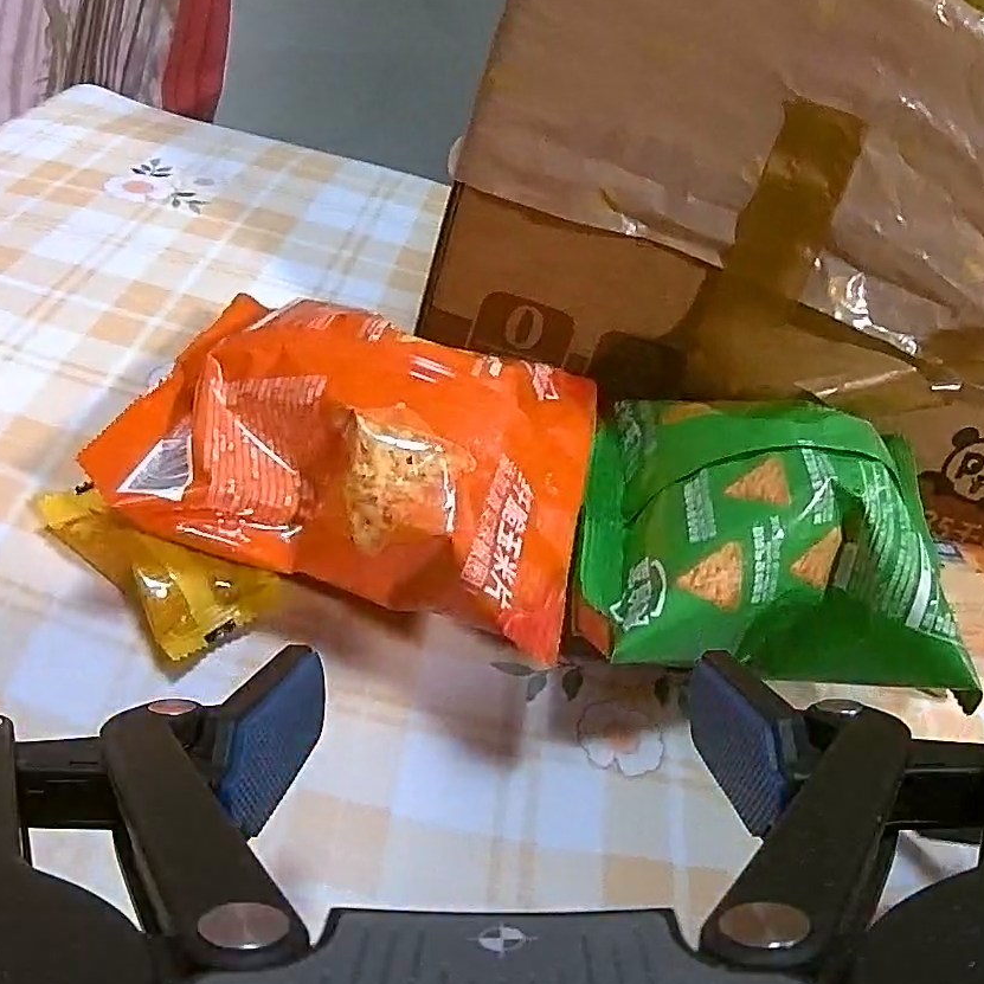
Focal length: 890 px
(1) Measure the orange chip bag for me, longest side. In centimeters, please. Just the number.
Solution: 12.8
(2) Can you measure the orange chip bag at column 407, row 473 to the taped cardboard box at column 763, row 153 in centimeters? Just the number.
Solution: 15.9
(3) Compute the depth of the taped cardboard box at column 763, row 153 in camera coordinates. In centimeters, please. Just the number.
Solution: 27.1
